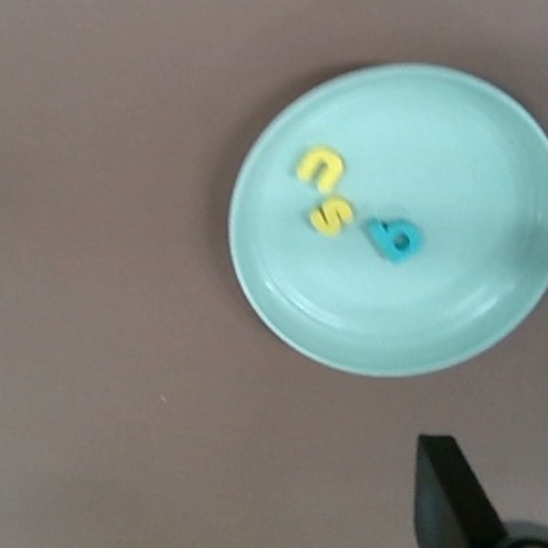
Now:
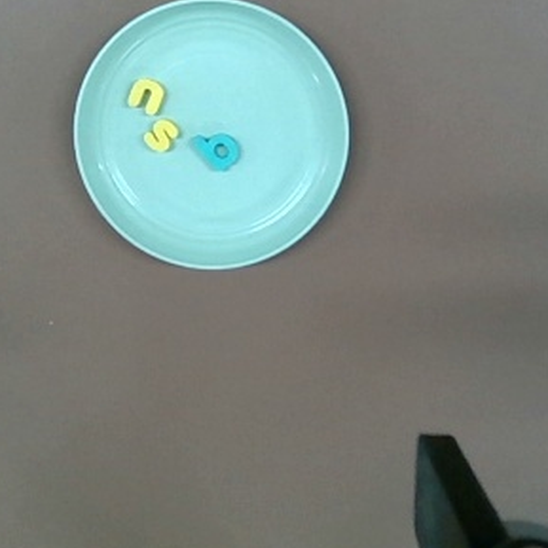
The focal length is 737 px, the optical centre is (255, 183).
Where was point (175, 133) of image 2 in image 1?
[348, 215]
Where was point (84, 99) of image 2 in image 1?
[249, 169]
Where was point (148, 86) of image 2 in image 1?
[325, 157]
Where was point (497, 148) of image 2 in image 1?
out of view
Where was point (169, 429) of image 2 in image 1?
[283, 518]
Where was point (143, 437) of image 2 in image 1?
[252, 522]
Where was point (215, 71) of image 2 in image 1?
[409, 147]
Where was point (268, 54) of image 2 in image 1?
[479, 134]
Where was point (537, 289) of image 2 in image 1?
out of view
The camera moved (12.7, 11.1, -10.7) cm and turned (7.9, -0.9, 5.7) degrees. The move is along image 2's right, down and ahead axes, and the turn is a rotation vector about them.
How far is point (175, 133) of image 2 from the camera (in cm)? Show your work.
Same point in image 1: (348, 215)
Lens distortion: small
Corrected for the turn = (348, 215) rotated by (-7.9, 0.9, -5.7) degrees = (369, 308)
Shift in x = 369 - 175 = 194 px
Pixels from centre = 369 - 255 = 114 px
Depth = (focal length × move right - pixels from centre × move ahead) / shift = (737 × 12.7 - 114 × (-10.7)) / 194 = (9359.9 - (-1219.8)) / 194 = 10579.7 / 194 = 54.5 cm
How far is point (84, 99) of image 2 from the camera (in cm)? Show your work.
Same point in image 1: (249, 169)
Lens distortion: small
Corrected for the turn = (249, 169) rotated by (-7.9, 0.9, -5.7) degrees = (264, 271)
Shift in x = 264 - 84 = 180 px
Pixels from centre = 264 - 255 = 9 px
Depth = (focal length × move right - pixels from centre × move ahead) / shift = (737 × 12.7 - 9 × (-10.7)) / 180 = (9359.9 - (-96.3)) / 180 = 9456.2 / 180 = 52.5 cm
